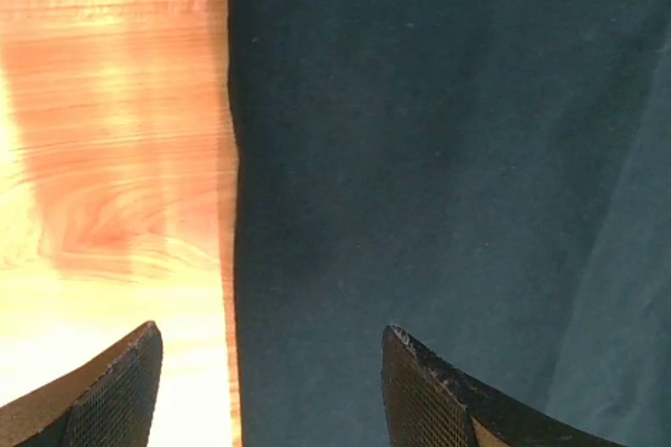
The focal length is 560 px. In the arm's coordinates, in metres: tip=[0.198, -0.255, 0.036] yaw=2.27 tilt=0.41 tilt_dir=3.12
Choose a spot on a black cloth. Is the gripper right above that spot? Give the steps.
Black cloth: pixel (474, 102)
Going straight down, the gripper lands at: (248, 288)
Error right in the image ≈ 0.065 m
Error up in the image ≈ 0.052 m
Image right, in the arm's axes = (cos(yaw), sin(yaw)) = (cos(2.27), sin(2.27)) = (-0.644, 0.765)
Image up, in the arm's axes = (-sin(yaw), cos(yaw)) = (-0.765, -0.644)
Move = error right × image right + error up × image up = 0.065 × (-0.644, 0.765) + 0.052 × (-0.765, -0.644) = (-0.082, 0.016) m
New position = tip + move = (0.198, -0.255) + (-0.082, 0.016) = (0.116, -0.239) m
Length of the move = √((-0.082)² + 0.016²) = 0.084 m
Lined up (within 0.02 m)? 0.084 ≥ 0.02, so no
